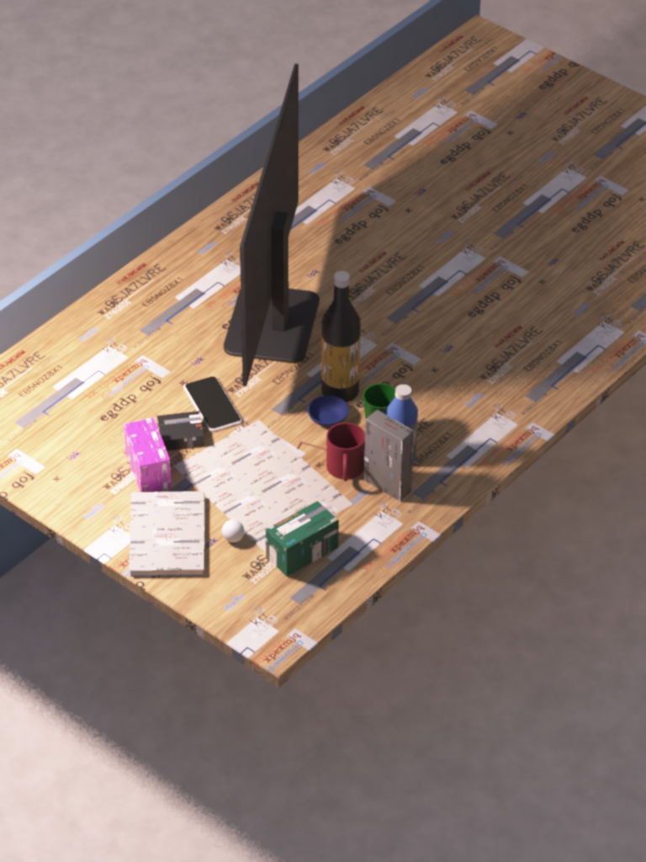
From this vantage point, how far off is the box at (147, 455)?
a) 16.8 ft
b) 9.7 ft
Answer: a
Estimate the true distance between the box at (147, 455) and the ball at (233, 530).
a) 0.8 ft
b) 0.4 ft
Answer: a
How far is the point at (272, 562) from where the picture was taken?
a) 16.5 ft
b) 74.9 ft
c) 35.1 ft
Answer: a
I want to know how far the ball at (233, 530) is from the camera.
a) 16.5 ft
b) 24.5 ft
Answer: a
What distance separates the mug at (345, 450) from the camera?
a) 16.8 ft
b) 25.1 ft
Answer: a
Give me the depth of the monitor at (267, 259).
a) 17.4 ft
b) 76.6 ft
c) 36.5 ft
d) 160.8 ft
Answer: a
So how far is the monitor at (267, 259) from the mug at (345, 450)?
a) 5.5 ft
b) 1.5 ft
c) 2.8 ft
d) 10.7 ft
Answer: b
